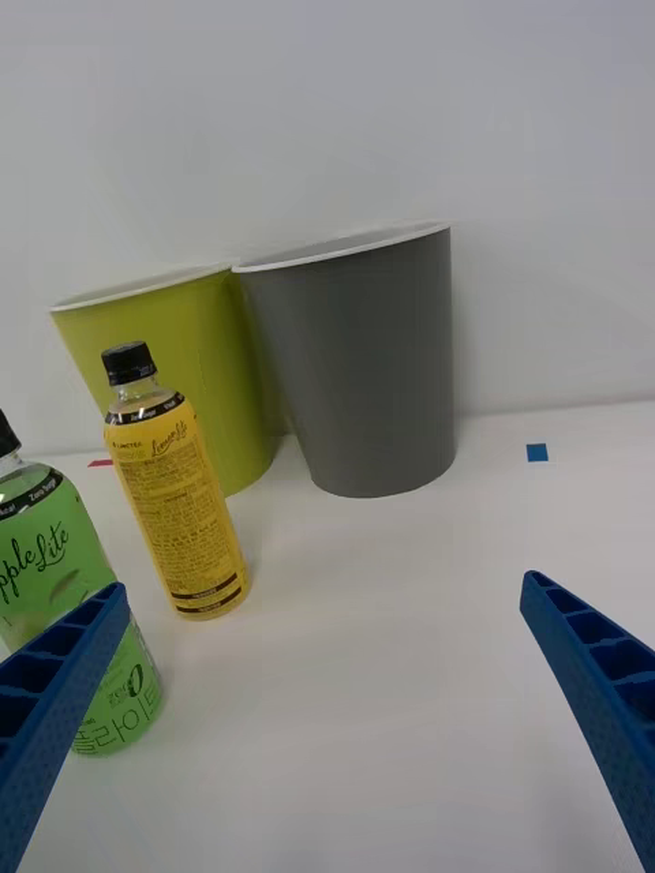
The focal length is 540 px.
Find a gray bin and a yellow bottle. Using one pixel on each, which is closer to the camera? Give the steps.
Gray bin: pixel (362, 370), depth: about 45.5 cm
Yellow bottle: pixel (171, 505), depth: about 36.1 cm
Depths: 36.1 < 45.5
Answer: yellow bottle
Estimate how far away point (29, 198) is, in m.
0.633
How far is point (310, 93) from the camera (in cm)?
52.2
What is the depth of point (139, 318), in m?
0.473
